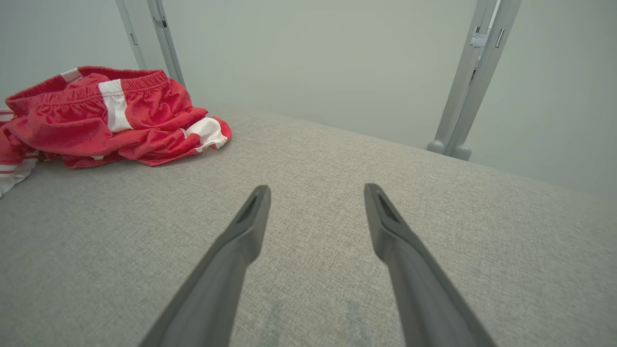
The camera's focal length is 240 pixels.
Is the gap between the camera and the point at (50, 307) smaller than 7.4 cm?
nope
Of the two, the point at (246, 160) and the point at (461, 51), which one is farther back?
The point at (461, 51) is more distant.
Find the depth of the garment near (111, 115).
It's roughly 27.0 cm from the lens.
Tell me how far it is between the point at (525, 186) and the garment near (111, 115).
Approximately 47.0 cm.
